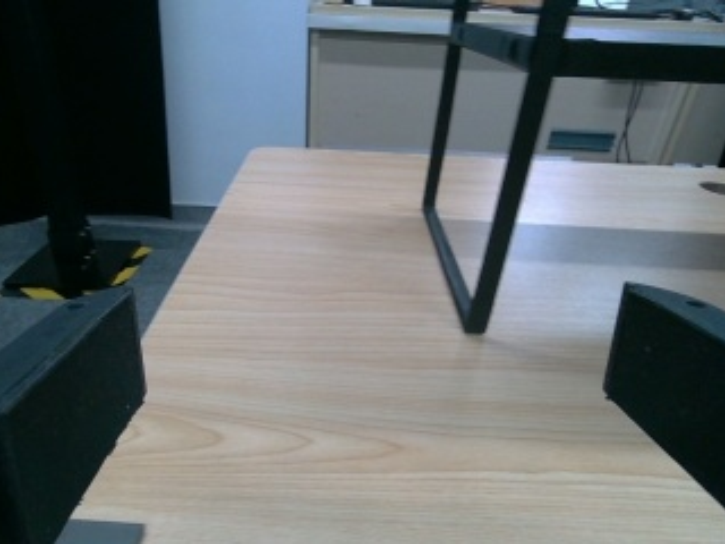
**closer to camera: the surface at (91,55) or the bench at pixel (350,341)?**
The bench at pixel (350,341)

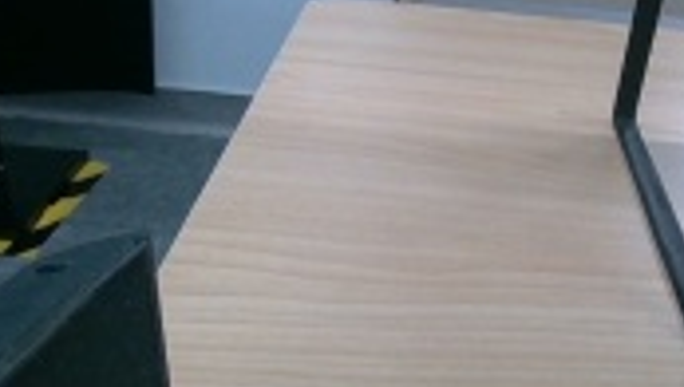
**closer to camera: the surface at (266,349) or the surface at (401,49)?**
The surface at (266,349)

